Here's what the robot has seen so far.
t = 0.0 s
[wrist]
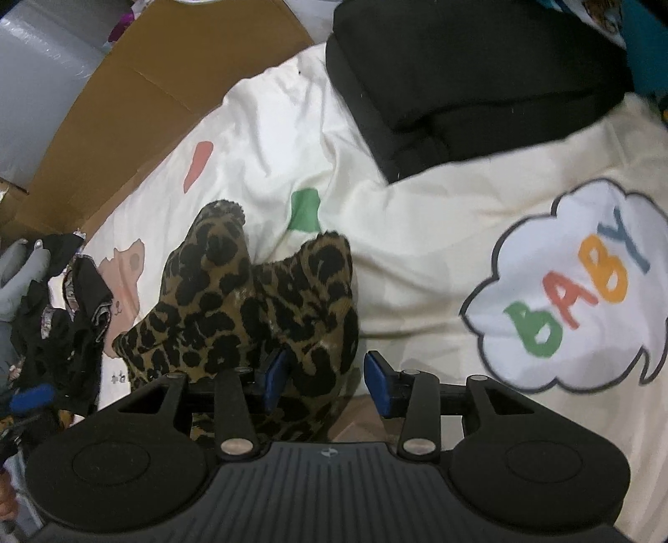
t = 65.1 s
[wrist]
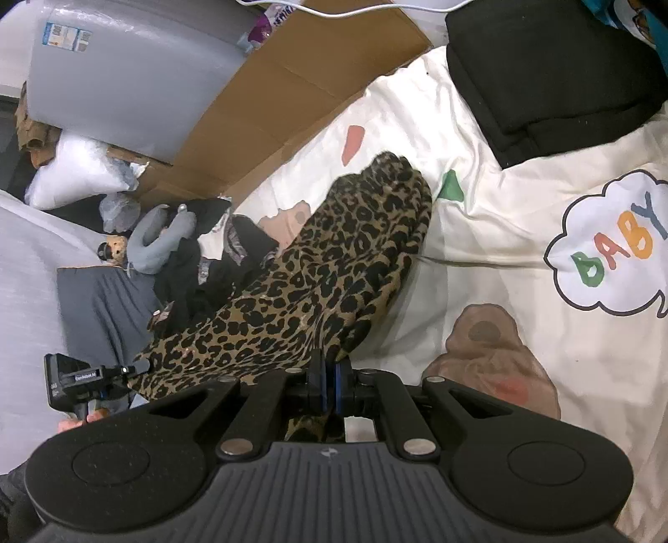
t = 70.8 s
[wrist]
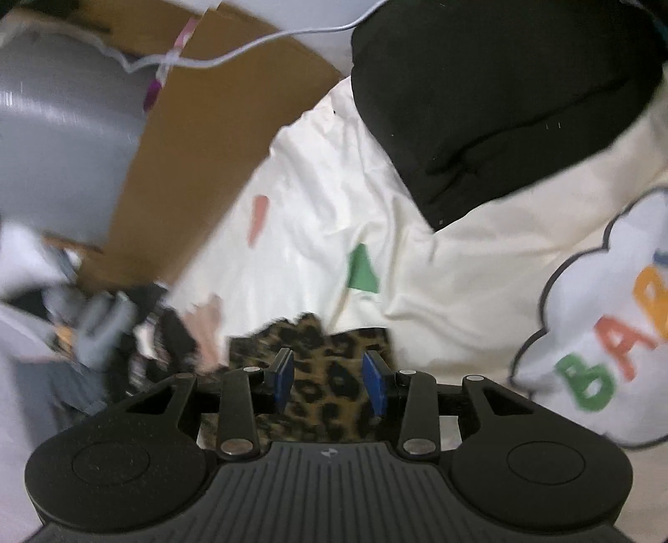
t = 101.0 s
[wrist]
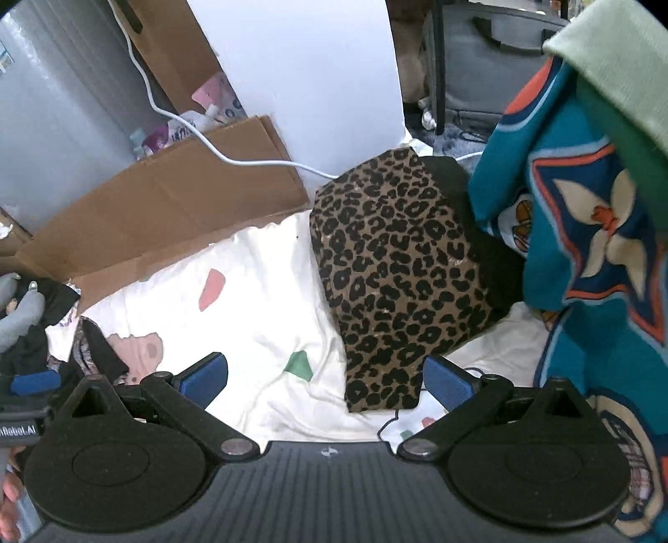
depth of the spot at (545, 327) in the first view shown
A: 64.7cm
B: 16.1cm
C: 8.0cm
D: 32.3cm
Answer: B: 16.1cm
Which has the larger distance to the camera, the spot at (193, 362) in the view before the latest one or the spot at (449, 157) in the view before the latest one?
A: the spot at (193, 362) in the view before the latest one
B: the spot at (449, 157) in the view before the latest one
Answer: A: the spot at (193, 362) in the view before the latest one
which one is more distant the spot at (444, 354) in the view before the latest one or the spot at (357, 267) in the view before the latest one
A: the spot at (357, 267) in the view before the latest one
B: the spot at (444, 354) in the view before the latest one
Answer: A: the spot at (357, 267) in the view before the latest one
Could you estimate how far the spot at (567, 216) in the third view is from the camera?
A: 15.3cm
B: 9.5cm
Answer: A: 15.3cm
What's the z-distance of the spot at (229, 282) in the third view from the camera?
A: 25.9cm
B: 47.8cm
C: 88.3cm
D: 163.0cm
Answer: B: 47.8cm
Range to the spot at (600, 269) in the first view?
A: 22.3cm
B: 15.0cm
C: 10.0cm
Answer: B: 15.0cm
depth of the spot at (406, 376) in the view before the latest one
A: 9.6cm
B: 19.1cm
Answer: A: 9.6cm
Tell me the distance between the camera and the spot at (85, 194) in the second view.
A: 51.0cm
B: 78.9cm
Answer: B: 78.9cm
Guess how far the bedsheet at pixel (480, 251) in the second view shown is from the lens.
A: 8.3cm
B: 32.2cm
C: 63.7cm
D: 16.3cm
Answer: B: 32.2cm
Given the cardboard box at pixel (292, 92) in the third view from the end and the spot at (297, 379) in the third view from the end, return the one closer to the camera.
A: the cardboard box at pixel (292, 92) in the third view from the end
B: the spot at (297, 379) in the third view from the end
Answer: B: the spot at (297, 379) in the third view from the end
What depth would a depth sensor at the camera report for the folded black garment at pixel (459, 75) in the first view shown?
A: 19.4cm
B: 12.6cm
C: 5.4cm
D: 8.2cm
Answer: A: 19.4cm
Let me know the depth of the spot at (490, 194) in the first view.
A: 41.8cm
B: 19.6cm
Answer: B: 19.6cm
